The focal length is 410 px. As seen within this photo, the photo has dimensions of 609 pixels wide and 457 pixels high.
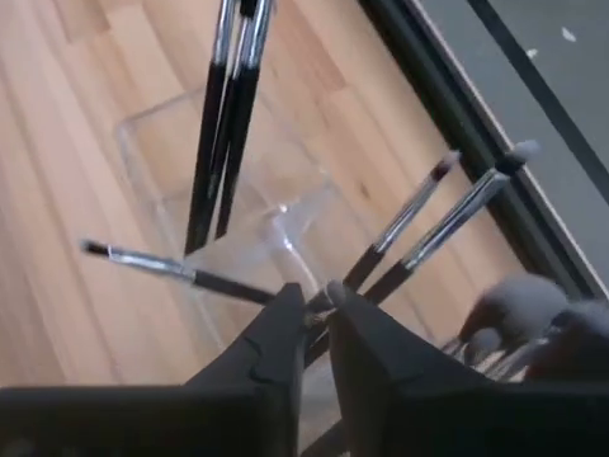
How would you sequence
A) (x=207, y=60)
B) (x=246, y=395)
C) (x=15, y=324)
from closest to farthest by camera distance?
(x=246, y=395)
(x=15, y=324)
(x=207, y=60)

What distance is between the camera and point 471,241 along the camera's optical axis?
250mm

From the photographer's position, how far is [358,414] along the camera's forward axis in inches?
3.16

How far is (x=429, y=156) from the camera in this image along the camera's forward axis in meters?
0.259

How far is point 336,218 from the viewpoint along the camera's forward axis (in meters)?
0.237

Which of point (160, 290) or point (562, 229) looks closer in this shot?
point (160, 290)

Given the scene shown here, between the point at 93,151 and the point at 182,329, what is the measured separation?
0.109 metres

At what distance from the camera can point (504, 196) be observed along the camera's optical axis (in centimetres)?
24.8

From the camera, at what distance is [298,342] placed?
7.3cm

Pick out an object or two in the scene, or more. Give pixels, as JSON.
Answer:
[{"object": "makeup brushes", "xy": [225, 114]}]

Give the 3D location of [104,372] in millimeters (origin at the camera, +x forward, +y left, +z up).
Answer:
(195, 98, -70)

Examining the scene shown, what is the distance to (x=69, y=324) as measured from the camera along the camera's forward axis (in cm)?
19.6

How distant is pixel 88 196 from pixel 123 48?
93mm

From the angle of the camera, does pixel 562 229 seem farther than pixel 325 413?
Yes

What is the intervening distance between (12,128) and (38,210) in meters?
0.050

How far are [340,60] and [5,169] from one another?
8.03 inches

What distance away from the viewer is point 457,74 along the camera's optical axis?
258 mm

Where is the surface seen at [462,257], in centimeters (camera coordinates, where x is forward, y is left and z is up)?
(24.6, -9.1, -1.7)
